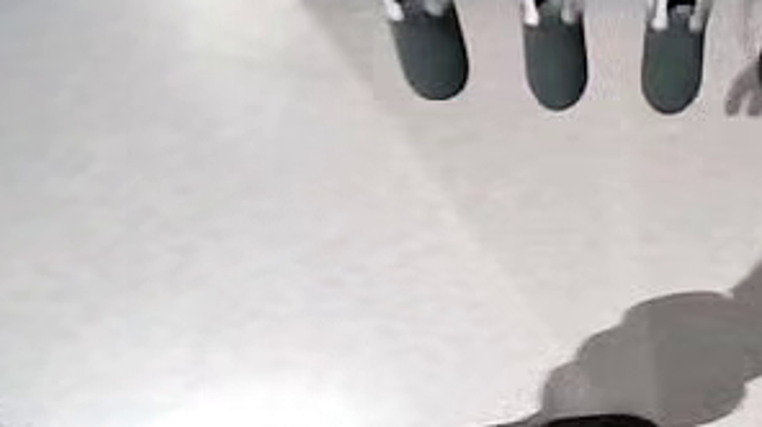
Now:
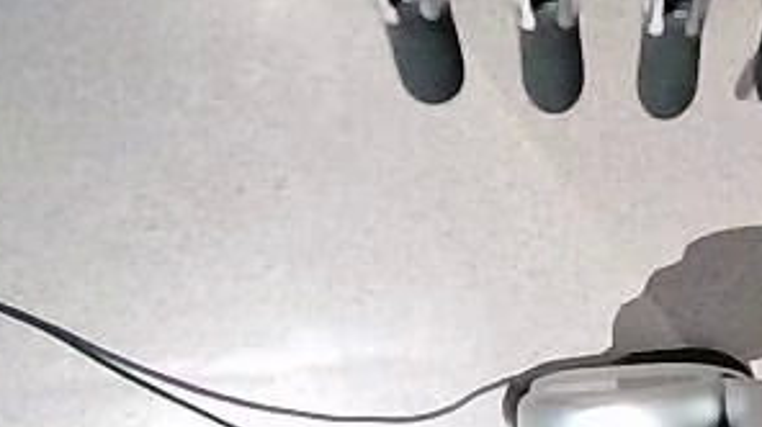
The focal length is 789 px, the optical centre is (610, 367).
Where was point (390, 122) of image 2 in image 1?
[303, 186]
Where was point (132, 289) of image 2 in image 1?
[29, 361]
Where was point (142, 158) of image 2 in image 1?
[44, 225]
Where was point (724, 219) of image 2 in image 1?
[654, 286]
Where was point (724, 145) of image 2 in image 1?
[647, 209]
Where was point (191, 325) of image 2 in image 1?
[91, 398]
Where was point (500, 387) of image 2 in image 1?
out of view
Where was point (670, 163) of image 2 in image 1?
[593, 227]
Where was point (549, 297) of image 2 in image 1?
[469, 363]
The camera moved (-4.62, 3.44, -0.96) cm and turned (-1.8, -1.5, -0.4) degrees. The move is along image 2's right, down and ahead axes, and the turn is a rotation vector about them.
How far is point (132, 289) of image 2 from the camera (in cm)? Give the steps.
In image 1: (29, 361)
Lens distortion: too large to triangulate
Estimated depth ≈ 61.0 cm
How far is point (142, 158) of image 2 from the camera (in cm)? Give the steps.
In image 1: (44, 225)
Lens distortion: too large to triangulate
Estimated depth ≈ 62.4 cm
